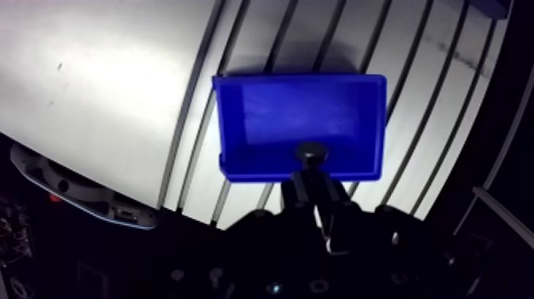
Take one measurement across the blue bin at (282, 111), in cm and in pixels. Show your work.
Physical size ≈ 16.9 cm
Edge pixels: (220, 129), (384, 126)
Size in pixels = √((384 − 220)² + (129 − 126)²) = 164 px
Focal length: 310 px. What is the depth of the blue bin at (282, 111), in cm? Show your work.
Depth = focal length × physical size ÷ size in pixels = 310 × 16.9 ÷ 164 = 31.9 cm
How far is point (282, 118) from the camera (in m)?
0.35
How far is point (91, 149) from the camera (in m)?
0.37
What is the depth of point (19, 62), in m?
0.34
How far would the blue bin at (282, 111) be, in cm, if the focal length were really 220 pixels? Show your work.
Depth = focal length × physical size ÷ size in pixels = 220 × 16.9 ÷ 164 = 22.7 cm
